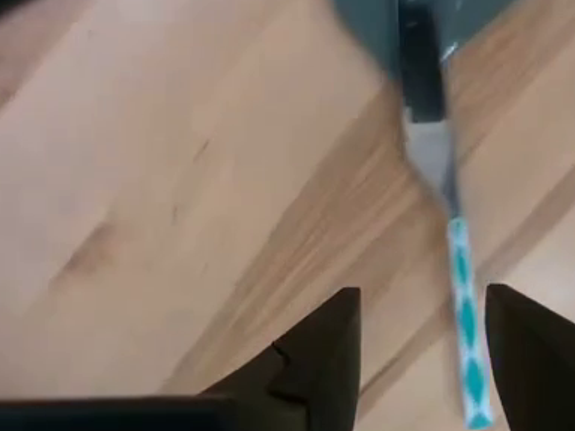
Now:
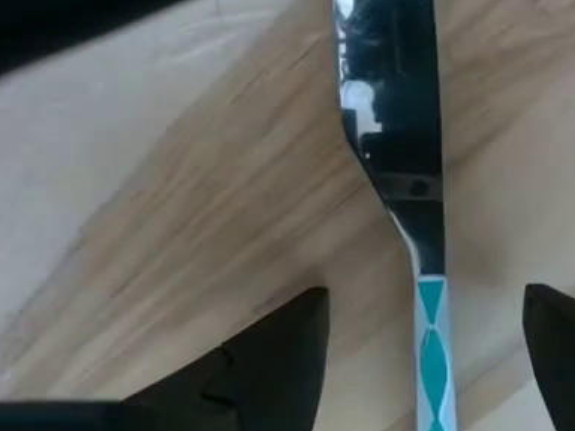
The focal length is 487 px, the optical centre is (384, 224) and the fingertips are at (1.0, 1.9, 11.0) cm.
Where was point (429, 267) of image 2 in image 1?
[453, 214]
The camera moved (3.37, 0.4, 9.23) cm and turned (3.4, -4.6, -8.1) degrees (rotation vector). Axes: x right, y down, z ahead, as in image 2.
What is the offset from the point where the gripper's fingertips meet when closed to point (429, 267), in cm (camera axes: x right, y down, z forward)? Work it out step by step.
Same point in image 1: (453, 214)
Lens distortion: small
With the camera's turn undone = (453, 214) rotated by (-3.4, 4.6, 8.1) degrees = (492, 256)
Disparity in x = 492 - 429 = 63 px
Pixels from centre = 492 - 384 = 108 px
Depth = (focal length * move right - pixels from centre * move ahead) / disparity = (487 * 3.37 - 108 * 9.23) / 63 = (1641.19 - 996.84) / 63 = 644.35 / 63 = 10.2 cm
Right of the camera = (x - centre x) * depth / focal length = (429 - 384) * 10.2 / 487 = 0.9 cm
Down from the camera = (y - centre y) * depth / focal length = (267 - 224) * 10.2 / 487 = 0.9 cm
From the fingertips = (right, down, depth) - fingertips = (0.9, 0.9, 10.2) - (1.0, 1.9, 11.0) = (-0.1, -1.0, -0.8) cm
Would the fingertips close on that exact spot? maybe
